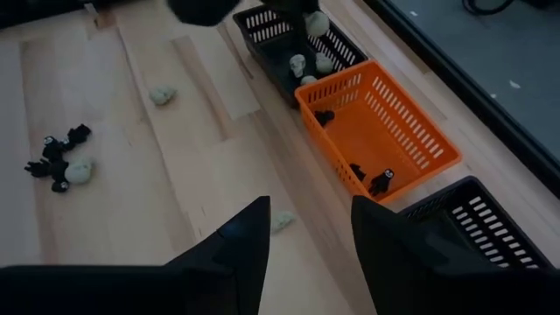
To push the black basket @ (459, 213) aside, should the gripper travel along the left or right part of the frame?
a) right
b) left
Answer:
a) right
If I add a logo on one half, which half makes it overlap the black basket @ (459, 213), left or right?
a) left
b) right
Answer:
b) right
